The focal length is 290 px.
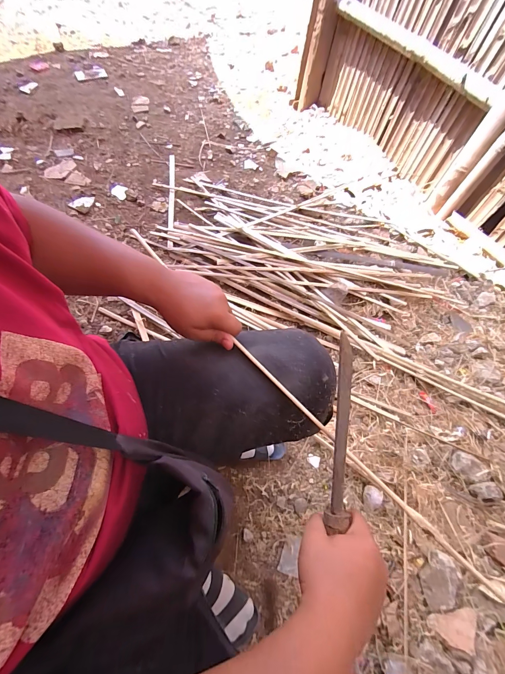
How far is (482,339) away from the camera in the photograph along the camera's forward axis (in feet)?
3.205

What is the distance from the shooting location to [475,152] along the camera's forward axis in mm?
1072

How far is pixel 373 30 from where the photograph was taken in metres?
1.229

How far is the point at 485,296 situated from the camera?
3.505 ft

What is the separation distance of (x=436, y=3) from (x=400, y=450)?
153.5cm

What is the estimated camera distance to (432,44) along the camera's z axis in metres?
1.101

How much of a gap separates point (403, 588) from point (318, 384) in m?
0.537

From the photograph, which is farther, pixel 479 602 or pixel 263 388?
pixel 479 602

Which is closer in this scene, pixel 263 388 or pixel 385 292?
pixel 263 388

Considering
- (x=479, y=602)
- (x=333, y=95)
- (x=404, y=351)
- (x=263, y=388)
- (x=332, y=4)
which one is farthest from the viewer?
(x=333, y=95)

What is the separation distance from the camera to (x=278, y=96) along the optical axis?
1.754 meters

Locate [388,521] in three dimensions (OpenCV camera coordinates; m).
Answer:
(0.315, 0.430, 0.677)

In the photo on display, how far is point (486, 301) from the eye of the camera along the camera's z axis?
1063 mm

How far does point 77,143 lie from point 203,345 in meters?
1.471

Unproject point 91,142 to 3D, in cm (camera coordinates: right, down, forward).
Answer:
(-74.7, -89.9, 134.6)

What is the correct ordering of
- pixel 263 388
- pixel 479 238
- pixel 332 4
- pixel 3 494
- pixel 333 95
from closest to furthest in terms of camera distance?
pixel 3 494 → pixel 263 388 → pixel 479 238 → pixel 332 4 → pixel 333 95

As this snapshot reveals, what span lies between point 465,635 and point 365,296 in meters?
0.849

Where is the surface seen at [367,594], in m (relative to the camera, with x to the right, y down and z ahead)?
(0.107, 0.240, 0.271)

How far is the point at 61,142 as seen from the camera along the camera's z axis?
133.2 cm

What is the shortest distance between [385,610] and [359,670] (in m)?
0.110

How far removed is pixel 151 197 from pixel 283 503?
1207mm

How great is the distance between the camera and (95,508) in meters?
0.251

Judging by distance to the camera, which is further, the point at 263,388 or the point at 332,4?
the point at 332,4
